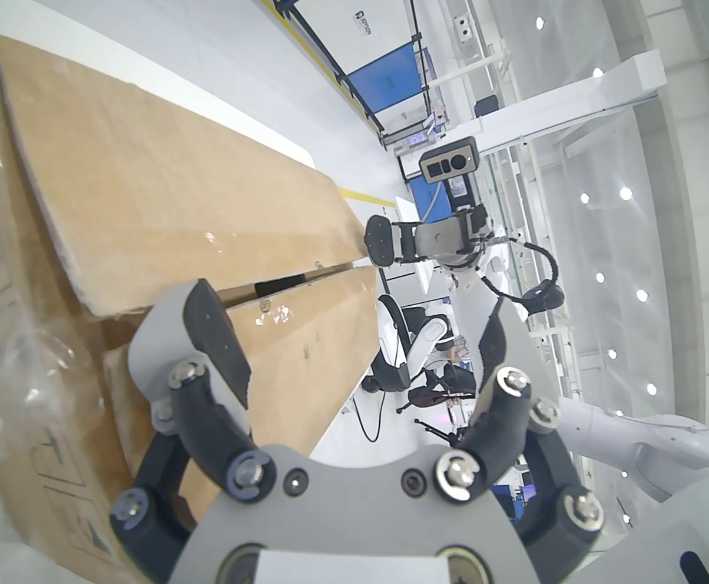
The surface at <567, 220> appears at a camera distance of 6119 mm.
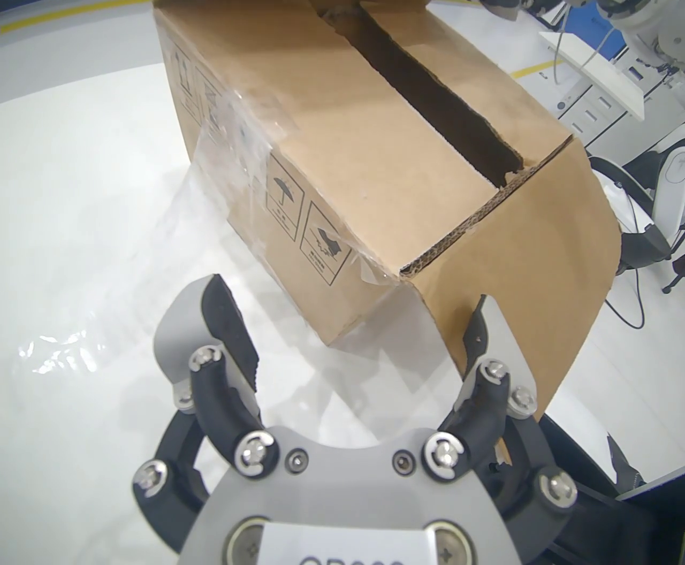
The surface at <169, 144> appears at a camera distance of 294 mm.
